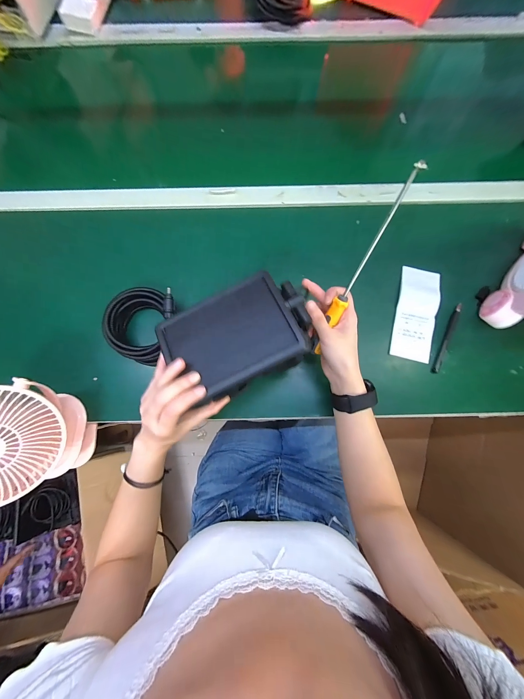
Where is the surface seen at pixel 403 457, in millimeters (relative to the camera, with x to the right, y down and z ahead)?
(576, 440, 1017)

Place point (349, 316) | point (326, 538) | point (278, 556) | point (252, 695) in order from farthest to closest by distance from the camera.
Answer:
1. point (349, 316)
2. point (326, 538)
3. point (278, 556)
4. point (252, 695)

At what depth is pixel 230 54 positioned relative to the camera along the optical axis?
2.723 feet

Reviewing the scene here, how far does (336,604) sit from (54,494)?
950mm

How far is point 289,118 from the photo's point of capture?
879 mm

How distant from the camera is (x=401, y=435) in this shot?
1027 mm

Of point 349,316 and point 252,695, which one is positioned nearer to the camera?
point 252,695

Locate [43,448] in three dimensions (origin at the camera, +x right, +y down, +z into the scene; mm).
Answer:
(-294, 133, 336)

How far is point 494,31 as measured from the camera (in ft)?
1.812

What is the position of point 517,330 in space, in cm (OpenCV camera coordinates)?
(41.8, -3.0, 40.8)

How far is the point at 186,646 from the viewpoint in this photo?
0.181m

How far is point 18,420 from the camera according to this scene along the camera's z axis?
31.7cm

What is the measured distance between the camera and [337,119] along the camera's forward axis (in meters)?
0.840

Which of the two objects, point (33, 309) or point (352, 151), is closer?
point (33, 309)

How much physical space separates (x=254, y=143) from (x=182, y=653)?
1.242 m

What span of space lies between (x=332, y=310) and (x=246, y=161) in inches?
37.25

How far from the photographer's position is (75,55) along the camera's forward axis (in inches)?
23.06

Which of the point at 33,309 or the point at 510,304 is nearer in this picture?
the point at 510,304

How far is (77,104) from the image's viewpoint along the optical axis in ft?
2.135

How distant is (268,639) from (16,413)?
1.200 feet

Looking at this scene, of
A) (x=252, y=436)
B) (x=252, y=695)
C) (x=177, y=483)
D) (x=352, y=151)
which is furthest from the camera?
(x=177, y=483)

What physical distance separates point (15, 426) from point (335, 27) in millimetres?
1001

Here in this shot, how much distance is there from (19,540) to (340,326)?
3.749ft
